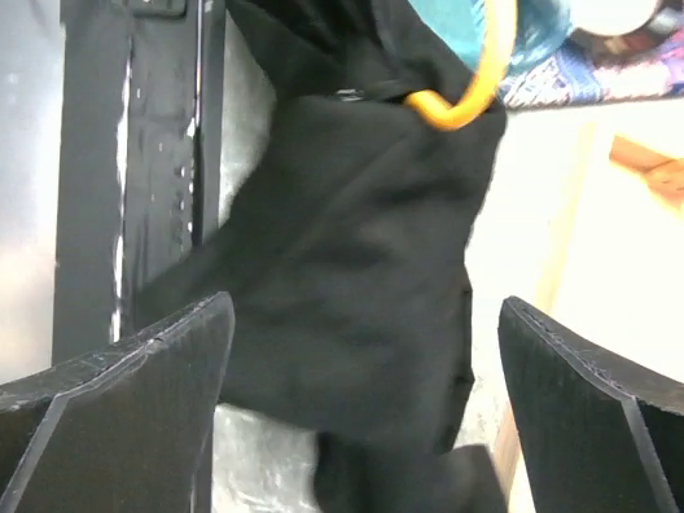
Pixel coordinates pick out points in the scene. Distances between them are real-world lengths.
Prompt: How distant is the spot at pixel column 596, row 122 from the spot at pixel column 669, row 86? Say it as you would aloud.
Response: twelve centimetres

Prompt: I'd like the distance from the camera to the spot at pixel column 596, row 122. Say it as you would aloud.
Response: fifty-three centimetres

Prompt: How far would I have to move to get from the spot at pixel column 184, row 161 to the spot at pixel column 531, row 130 in a straight line? Say it as you would aloud.
Response: thirty-seven centimetres

Prompt: Do you think the spot at pixel column 47, row 276 or the spot at pixel column 531, row 130 is closer to the camera?
Response: the spot at pixel column 47, row 276

